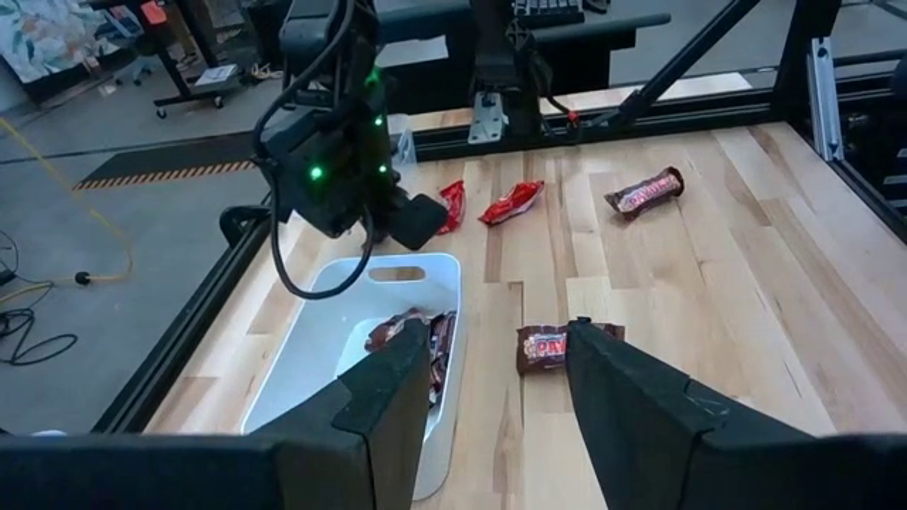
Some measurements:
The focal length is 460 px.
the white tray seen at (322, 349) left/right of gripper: left
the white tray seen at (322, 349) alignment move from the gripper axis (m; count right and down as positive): (-0.136, 0.168)
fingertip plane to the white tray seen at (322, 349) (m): 0.274
